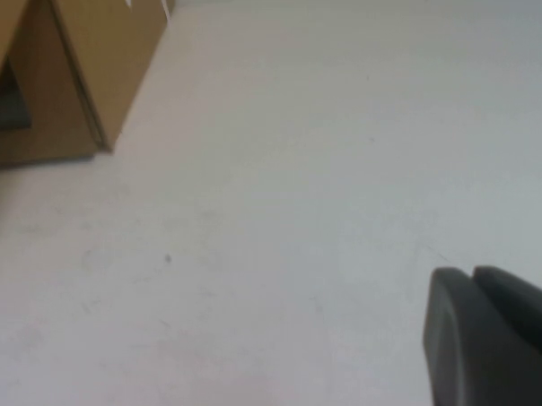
Q: Check if the box @ (x=96, y=64) is closer to camera than the spot at (x=400, y=260).
A: no
Q: What is the true 3D distance from the spot at (x=393, y=303) to the box @ (x=96, y=64)?
A: Going straight from the spot at (x=393, y=303) to the box @ (x=96, y=64) covers 11.2 inches.
Q: Report the depth value at the spot at (x=538, y=236).
A: The spot at (x=538, y=236) sits 12.5 inches from the camera.
